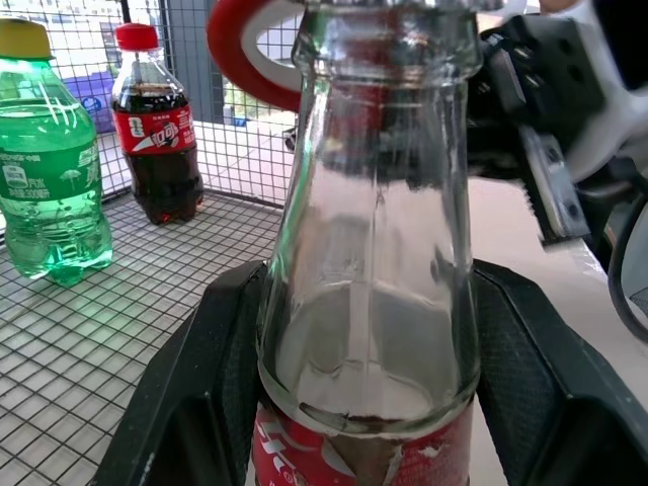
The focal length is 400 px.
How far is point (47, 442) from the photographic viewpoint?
0.175 m

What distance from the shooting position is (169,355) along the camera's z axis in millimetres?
65

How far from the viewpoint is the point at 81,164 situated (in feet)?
0.798

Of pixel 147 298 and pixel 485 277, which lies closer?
pixel 485 277

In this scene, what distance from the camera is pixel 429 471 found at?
0.238 ft

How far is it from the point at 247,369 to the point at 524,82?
0.118 m

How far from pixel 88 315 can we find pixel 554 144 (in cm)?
26.2

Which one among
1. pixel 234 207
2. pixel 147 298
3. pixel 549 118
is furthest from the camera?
pixel 234 207

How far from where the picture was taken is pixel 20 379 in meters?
0.204

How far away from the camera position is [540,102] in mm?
126

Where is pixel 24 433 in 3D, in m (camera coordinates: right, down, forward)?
(-0.134, 0.085, 0.178)

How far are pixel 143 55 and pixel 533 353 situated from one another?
0.328m

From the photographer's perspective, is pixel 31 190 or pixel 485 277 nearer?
pixel 485 277

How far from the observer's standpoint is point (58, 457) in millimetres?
170

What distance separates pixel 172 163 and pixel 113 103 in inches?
2.30

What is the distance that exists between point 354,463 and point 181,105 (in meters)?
0.307

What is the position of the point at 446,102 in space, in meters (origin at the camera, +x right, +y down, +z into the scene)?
(0.020, -0.023, 0.067)

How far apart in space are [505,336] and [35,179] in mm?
261

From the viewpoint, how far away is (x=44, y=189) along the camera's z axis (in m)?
0.235

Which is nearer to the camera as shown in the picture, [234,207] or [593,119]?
[593,119]

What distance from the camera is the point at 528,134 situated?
126mm

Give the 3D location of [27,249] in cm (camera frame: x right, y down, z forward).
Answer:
(-18.7, 0.4, 25.1)

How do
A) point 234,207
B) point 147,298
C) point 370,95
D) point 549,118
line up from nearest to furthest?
point 370,95 → point 549,118 → point 147,298 → point 234,207
